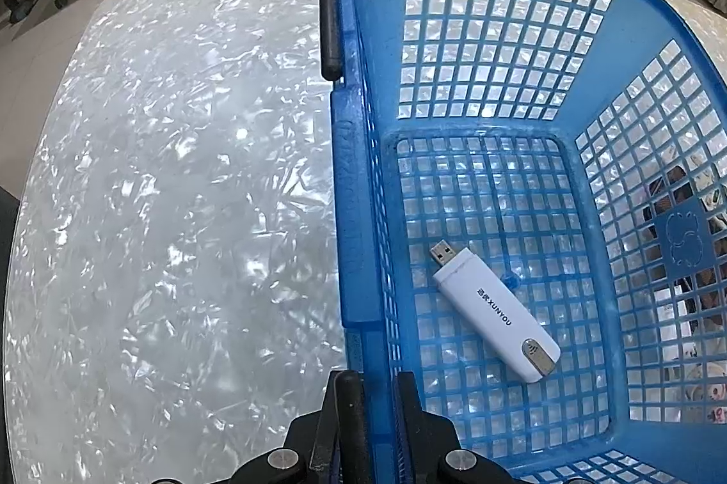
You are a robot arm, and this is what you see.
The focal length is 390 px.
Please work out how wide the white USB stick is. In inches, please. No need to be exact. 1 inch
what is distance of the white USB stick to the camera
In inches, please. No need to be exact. 8 inches
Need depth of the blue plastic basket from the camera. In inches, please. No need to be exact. 9 inches
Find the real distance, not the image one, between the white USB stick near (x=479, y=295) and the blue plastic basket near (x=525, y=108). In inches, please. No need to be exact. 5 inches
